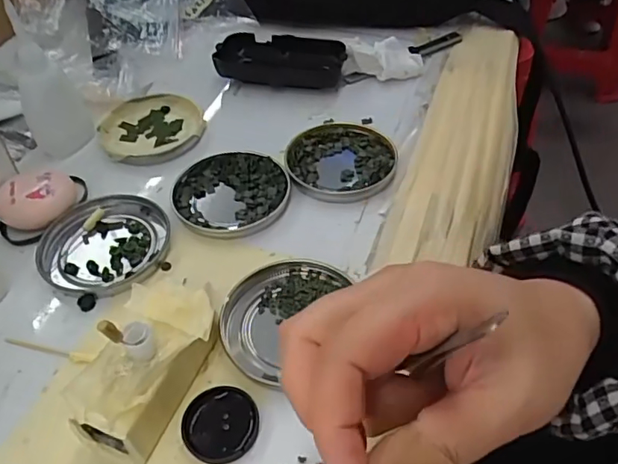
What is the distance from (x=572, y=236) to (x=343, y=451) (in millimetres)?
145

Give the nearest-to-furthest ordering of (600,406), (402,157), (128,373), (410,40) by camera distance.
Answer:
(600,406) < (128,373) < (402,157) < (410,40)

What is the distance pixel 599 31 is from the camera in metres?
2.02

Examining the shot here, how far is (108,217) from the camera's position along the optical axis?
1.193 ft

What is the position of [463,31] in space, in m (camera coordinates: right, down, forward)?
(0.149, -0.192, 0.514)

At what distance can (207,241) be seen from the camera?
346mm

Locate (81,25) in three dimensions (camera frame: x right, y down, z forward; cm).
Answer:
(-22.1, -20.0, 52.6)

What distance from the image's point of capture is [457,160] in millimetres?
385

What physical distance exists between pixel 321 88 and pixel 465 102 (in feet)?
0.39

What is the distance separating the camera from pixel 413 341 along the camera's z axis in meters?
0.17

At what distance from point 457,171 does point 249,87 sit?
197mm

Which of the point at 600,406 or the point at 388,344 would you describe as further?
the point at 600,406

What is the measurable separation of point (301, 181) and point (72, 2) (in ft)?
1.19

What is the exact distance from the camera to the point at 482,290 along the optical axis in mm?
185

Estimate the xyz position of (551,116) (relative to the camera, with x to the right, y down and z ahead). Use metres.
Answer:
(0.732, -0.348, 1.610)

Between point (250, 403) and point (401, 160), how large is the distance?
0.671 ft

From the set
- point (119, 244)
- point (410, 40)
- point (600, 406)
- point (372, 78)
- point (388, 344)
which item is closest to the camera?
point (388, 344)

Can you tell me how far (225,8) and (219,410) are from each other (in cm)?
41.8

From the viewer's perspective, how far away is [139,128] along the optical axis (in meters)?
0.43

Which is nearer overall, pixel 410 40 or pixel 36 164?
pixel 36 164

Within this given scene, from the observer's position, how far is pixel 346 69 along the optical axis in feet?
1.57

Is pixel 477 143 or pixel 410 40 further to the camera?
pixel 410 40

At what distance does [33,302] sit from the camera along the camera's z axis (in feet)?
1.03
